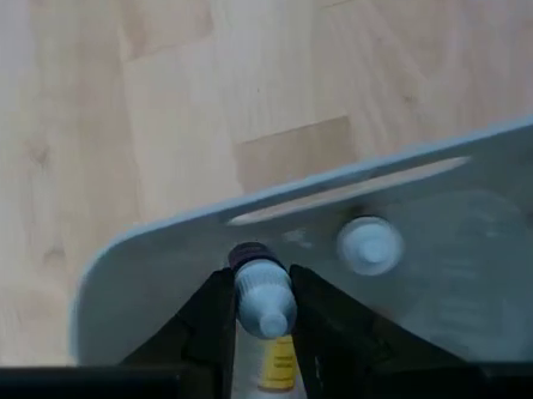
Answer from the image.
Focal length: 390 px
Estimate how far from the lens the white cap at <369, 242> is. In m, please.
0.125m
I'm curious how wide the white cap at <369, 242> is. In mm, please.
21mm
